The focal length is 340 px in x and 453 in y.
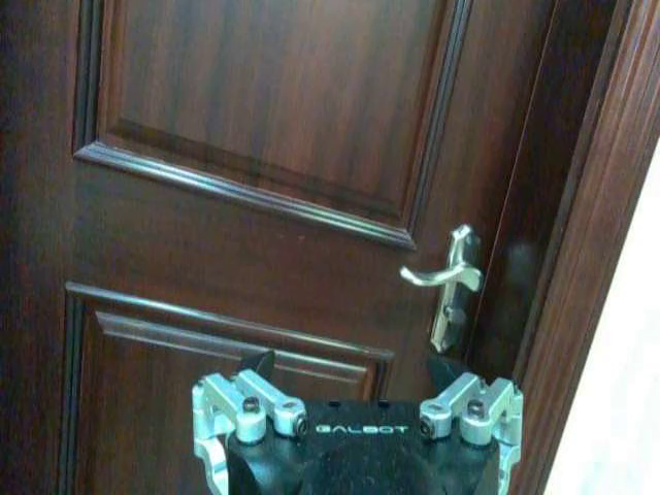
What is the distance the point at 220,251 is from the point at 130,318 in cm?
14.3

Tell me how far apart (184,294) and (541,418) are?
1.597 feet

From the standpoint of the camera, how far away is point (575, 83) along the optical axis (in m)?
0.406

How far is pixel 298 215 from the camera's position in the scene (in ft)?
1.519

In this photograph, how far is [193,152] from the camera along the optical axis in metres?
0.433

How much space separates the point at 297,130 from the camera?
1.456 feet

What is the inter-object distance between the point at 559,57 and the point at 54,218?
667mm

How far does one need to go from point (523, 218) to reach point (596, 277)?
0.099 meters

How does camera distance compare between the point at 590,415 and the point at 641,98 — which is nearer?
the point at 641,98

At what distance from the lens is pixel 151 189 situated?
0.434 metres

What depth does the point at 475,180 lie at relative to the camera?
0.485 m

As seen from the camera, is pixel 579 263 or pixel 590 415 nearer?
pixel 579 263

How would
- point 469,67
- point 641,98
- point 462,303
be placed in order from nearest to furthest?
point 641,98 < point 469,67 < point 462,303

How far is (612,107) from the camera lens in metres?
0.373

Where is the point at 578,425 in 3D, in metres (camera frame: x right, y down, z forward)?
(0.344, 0.184, 0.473)

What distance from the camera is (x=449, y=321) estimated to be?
1.651ft

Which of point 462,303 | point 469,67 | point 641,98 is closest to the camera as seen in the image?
point 641,98

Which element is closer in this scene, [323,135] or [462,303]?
[323,135]

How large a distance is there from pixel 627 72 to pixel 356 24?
0.308 meters

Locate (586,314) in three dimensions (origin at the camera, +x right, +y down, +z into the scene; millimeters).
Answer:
(303, 56, 403)

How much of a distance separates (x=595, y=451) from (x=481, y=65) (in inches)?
17.57

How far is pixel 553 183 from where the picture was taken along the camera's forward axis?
41.8 centimetres

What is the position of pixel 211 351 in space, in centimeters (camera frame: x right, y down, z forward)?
(-17.8, 10.7, 48.5)
